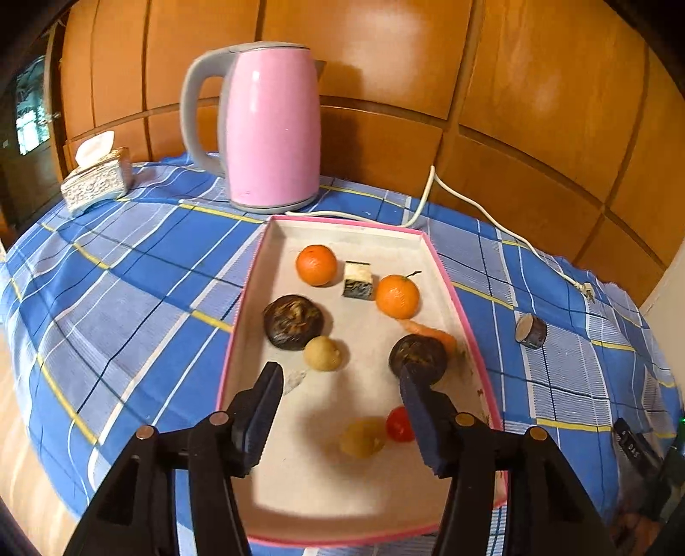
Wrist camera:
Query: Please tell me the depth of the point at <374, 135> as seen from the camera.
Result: 40.4 centimetres
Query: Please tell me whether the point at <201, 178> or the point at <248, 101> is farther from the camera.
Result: the point at <201, 178>
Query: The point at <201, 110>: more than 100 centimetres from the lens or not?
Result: no
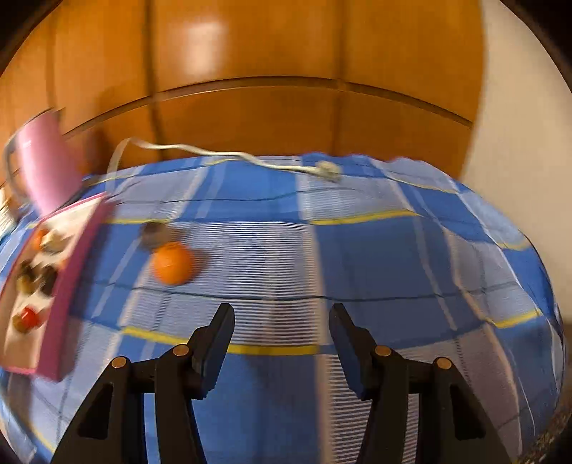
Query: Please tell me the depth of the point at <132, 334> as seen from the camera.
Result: 14.5 centimetres
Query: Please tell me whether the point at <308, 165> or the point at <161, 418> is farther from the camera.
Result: the point at <308, 165>
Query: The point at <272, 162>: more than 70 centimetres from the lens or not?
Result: no
